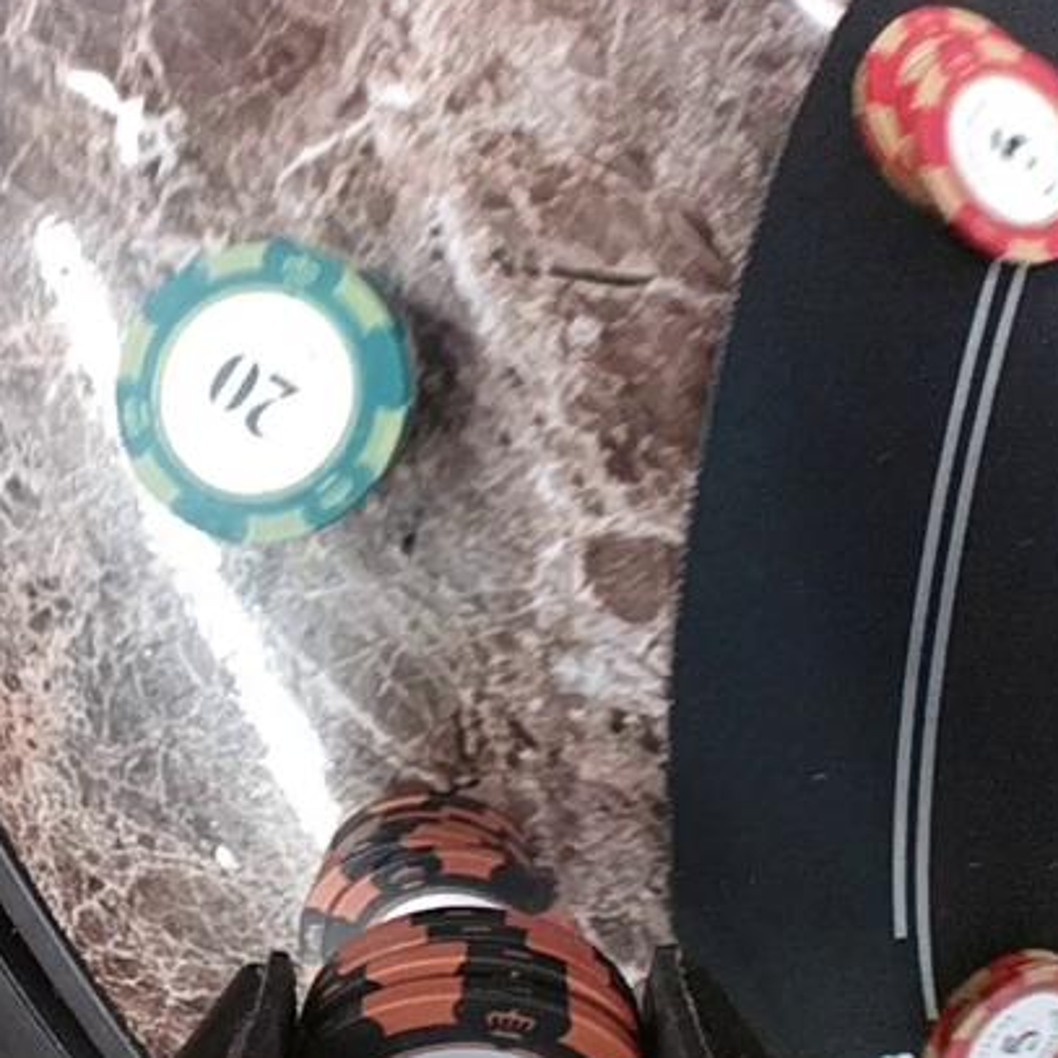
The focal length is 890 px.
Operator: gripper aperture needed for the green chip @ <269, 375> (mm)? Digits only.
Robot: 39
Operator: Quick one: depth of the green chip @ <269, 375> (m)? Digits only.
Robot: 0.111
